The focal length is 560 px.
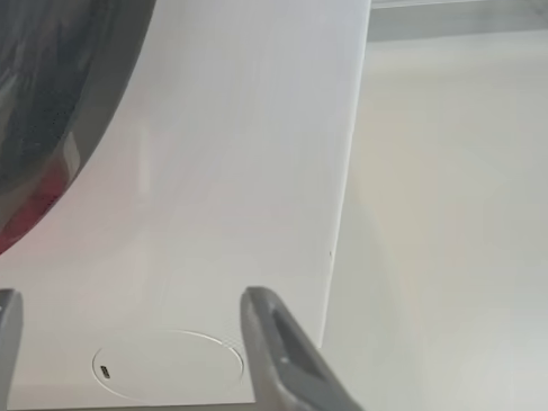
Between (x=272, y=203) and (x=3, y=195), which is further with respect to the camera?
(x=272, y=203)

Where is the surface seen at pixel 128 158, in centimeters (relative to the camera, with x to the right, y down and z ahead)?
(-7.4, -2.5, 28.0)

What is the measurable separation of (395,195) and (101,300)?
1.522 feet

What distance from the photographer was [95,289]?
338 mm

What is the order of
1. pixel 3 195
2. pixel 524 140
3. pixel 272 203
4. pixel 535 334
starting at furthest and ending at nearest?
1. pixel 524 140
2. pixel 535 334
3. pixel 272 203
4. pixel 3 195

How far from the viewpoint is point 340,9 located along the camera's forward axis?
257 mm

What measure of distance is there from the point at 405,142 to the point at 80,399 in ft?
1.85

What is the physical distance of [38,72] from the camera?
0.21m

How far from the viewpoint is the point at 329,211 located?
0.33 metres

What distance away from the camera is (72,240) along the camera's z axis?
0.31 metres

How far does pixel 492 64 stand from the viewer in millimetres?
973

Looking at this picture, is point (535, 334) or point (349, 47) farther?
point (535, 334)

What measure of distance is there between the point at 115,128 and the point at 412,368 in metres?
0.38

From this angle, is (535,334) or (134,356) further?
(535,334)

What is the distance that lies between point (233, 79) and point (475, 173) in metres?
0.55

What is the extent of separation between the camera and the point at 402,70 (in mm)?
974

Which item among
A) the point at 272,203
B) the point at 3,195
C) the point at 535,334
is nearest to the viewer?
the point at 3,195

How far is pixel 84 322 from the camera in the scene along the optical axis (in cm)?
35.8

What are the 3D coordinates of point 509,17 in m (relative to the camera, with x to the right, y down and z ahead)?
(0.391, -0.315, 1.109)

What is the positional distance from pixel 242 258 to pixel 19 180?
0.15 meters

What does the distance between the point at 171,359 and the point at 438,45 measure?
808 mm

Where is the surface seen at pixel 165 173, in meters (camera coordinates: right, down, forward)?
(-0.057, -0.017, 0.291)

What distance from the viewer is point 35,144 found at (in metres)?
0.23
